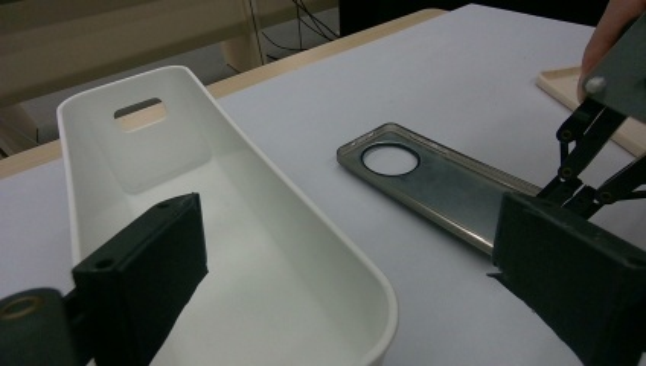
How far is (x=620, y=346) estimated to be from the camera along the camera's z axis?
0.202 feet

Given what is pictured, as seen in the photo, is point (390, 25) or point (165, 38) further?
point (165, 38)

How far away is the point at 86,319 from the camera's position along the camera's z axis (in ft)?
0.196

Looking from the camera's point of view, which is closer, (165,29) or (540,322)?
(540,322)

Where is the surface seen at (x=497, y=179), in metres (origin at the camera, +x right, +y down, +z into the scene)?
(0.150, -0.003, 0.281)

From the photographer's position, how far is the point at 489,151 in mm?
309

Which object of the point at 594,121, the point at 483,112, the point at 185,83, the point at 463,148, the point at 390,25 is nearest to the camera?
the point at 594,121

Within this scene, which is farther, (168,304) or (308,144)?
(308,144)

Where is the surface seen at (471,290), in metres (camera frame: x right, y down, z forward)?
(0.096, 0.069, 0.211)

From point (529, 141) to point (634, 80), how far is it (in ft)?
0.630

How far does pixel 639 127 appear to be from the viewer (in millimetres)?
313

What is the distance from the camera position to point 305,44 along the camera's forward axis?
220.5cm

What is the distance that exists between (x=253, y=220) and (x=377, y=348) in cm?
17.8

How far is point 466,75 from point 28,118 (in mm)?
2234

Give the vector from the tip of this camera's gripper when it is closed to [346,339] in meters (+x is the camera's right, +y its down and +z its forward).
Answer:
(0.005, 0.083, 0.077)

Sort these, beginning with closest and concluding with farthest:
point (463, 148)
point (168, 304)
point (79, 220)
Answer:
point (168, 304), point (79, 220), point (463, 148)

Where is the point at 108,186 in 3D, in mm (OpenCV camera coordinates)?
(-169, 3, 260)

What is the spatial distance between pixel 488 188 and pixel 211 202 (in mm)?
235

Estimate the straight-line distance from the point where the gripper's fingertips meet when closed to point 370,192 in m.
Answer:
0.172

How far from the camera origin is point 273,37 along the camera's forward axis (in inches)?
89.43

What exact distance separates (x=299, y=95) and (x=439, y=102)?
17.0 cm

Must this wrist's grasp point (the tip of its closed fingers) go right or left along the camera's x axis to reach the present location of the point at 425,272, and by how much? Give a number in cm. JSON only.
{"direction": "right", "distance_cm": 6.1}

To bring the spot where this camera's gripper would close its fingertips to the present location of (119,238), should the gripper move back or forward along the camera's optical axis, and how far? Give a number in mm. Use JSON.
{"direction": "back", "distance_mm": 44}

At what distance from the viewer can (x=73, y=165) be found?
195 mm

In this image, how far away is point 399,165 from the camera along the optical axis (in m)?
0.305

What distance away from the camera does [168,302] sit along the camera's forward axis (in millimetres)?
75

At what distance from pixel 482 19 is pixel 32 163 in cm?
69.5
